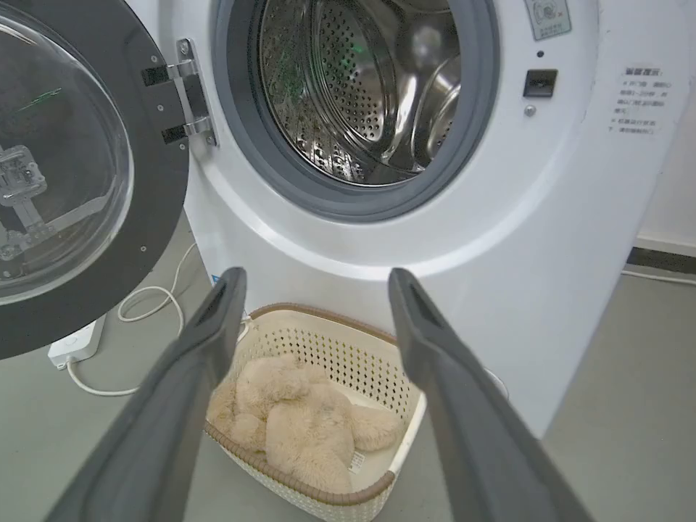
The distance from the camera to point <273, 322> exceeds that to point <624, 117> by 31.7 centimeters.
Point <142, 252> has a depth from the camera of 48.6 centimeters.
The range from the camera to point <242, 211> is 55.1 centimeters.
